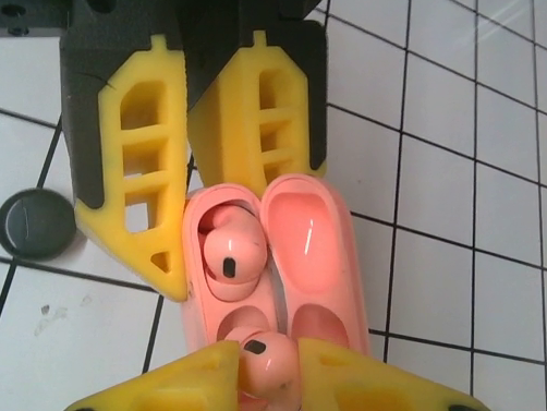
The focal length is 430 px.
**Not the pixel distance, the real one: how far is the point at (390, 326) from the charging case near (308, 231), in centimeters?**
~31cm

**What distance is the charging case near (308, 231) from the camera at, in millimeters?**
I'd say 103mm.

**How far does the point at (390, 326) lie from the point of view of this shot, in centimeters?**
The depth is 38cm.

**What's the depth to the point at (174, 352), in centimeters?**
I'd estimate 31cm.

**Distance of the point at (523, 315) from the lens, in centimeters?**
45cm from the camera.

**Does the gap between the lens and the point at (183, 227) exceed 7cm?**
yes

